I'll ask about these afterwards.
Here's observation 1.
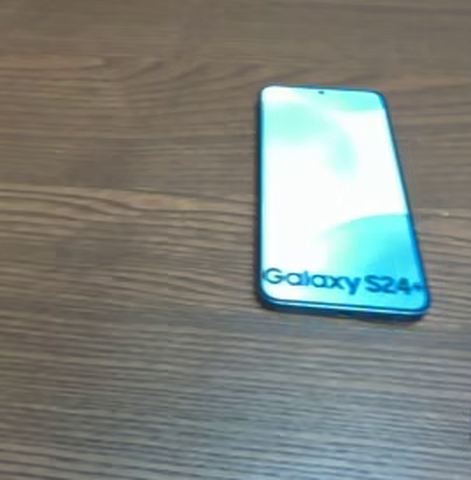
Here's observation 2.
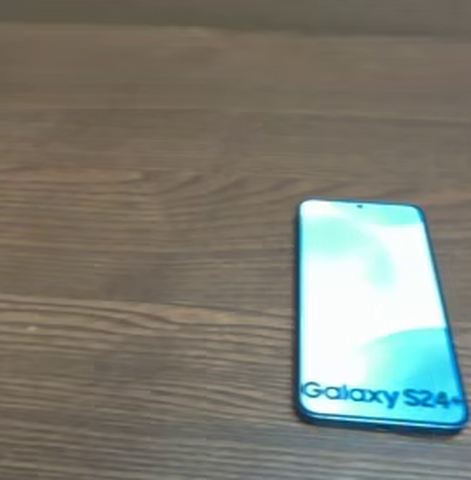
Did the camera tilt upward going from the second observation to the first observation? No
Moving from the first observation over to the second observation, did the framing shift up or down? Up
